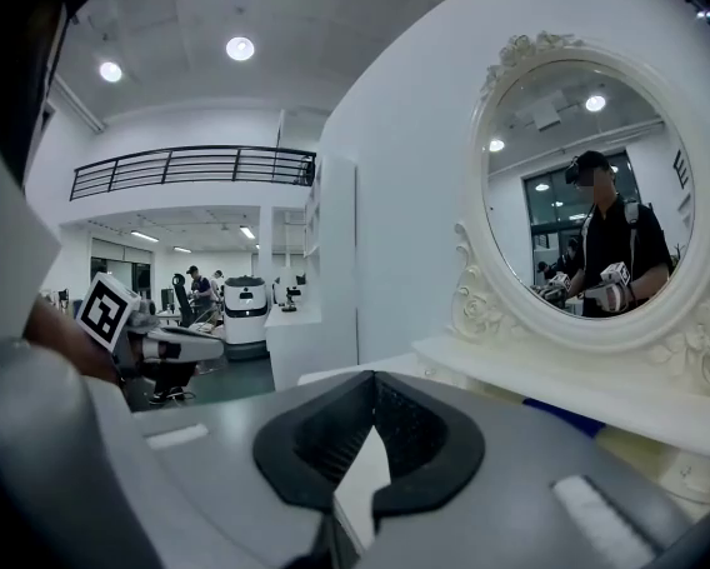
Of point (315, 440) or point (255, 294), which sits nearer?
point (315, 440)

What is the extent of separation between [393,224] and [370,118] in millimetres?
885

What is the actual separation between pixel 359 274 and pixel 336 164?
0.82 meters

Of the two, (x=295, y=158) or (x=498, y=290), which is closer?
(x=498, y=290)

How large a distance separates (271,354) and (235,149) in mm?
4183

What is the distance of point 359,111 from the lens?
1.22 m

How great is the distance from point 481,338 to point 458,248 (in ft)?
0.80

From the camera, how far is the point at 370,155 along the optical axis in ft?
3.38

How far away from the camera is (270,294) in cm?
298.0

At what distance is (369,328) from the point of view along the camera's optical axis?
1.11 meters

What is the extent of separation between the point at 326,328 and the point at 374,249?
1.992 feet

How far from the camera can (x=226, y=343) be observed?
217.4 cm

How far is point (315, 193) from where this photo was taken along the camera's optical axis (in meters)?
1.50

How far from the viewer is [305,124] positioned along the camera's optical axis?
151.29 inches

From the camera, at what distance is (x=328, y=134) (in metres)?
2.38

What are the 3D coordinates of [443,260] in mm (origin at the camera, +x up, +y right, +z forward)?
(74, 273, 540)

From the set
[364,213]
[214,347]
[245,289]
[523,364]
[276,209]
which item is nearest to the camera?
[214,347]

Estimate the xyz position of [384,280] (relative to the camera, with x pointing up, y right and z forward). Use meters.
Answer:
(0.019, 0.145, 0.917)

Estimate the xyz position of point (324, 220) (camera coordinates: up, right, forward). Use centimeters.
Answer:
(42.3, -20.8, 120.8)

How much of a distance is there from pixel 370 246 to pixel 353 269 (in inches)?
10.50

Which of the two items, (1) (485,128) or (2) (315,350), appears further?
(2) (315,350)

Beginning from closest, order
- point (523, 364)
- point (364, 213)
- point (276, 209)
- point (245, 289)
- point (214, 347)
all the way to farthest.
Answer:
point (214, 347) < point (523, 364) < point (364, 213) < point (245, 289) < point (276, 209)

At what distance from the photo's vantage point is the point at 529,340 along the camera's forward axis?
0.28 m
